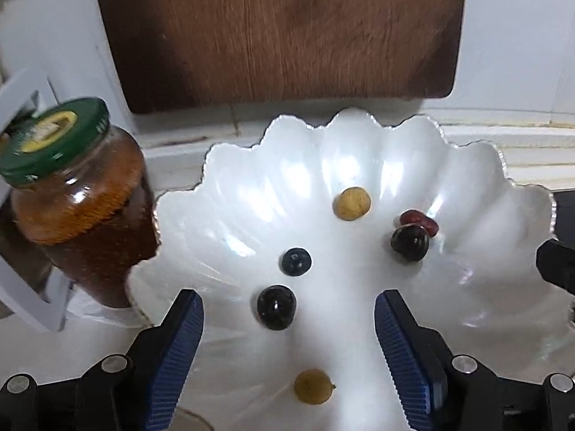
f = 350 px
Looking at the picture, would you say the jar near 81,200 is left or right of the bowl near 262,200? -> left
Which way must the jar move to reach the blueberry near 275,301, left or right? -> right
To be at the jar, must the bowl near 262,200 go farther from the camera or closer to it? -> closer
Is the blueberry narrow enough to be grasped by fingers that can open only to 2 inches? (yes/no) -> yes
